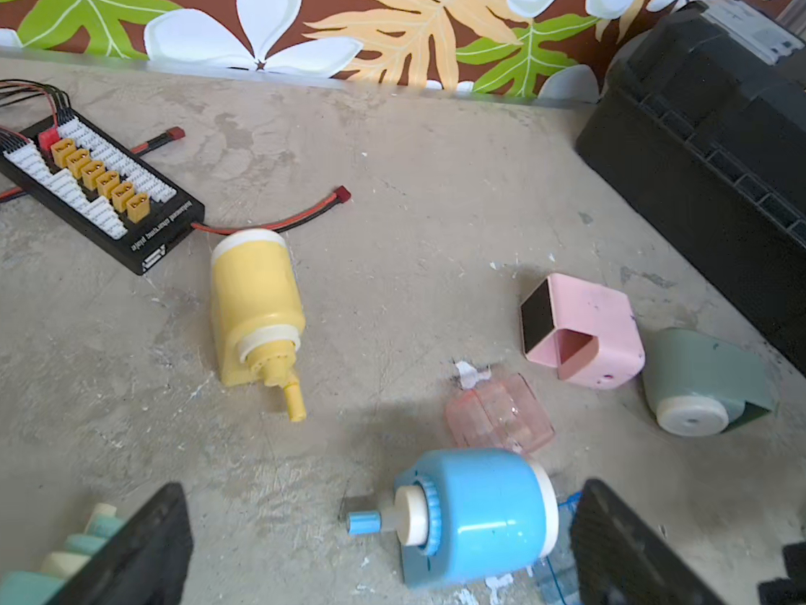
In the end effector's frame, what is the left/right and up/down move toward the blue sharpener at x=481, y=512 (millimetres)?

Right 46 mm and down 135 mm.

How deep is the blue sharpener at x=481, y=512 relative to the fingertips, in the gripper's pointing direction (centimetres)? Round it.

Around 9 cm.

